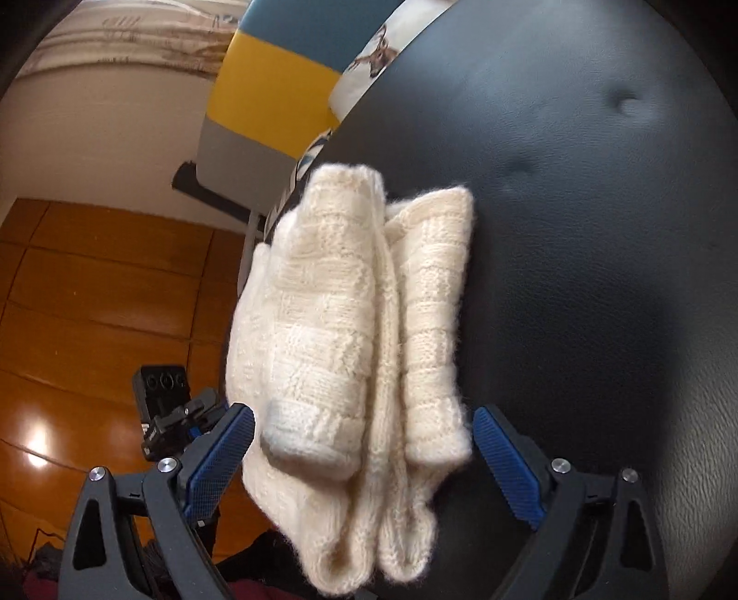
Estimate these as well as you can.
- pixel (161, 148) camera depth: 94.8 cm.
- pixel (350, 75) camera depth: 57.9 cm.
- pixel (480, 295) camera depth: 14.4 cm.
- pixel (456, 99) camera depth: 17.5 cm.
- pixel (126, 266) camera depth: 115.8 cm.
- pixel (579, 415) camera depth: 8.6 cm.
